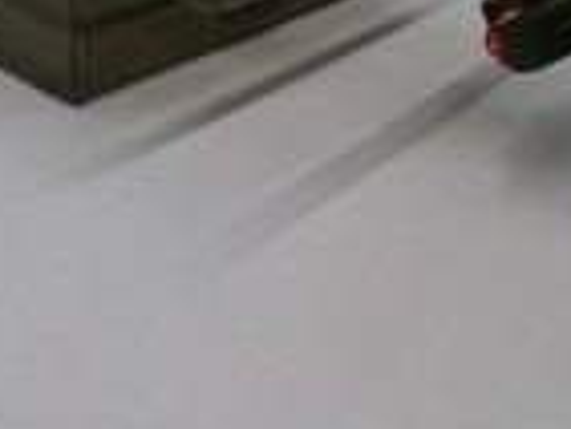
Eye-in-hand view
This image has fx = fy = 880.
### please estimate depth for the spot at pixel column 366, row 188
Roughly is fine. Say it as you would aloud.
Thirty-five centimetres

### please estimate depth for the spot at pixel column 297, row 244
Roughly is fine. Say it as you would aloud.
Thirty-one centimetres

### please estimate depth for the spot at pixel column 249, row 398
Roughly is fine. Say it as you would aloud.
Twenty-four centimetres

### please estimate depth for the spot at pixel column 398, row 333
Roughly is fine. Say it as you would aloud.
Twenty-seven centimetres

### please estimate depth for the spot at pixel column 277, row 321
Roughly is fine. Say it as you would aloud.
Twenty-seven centimetres

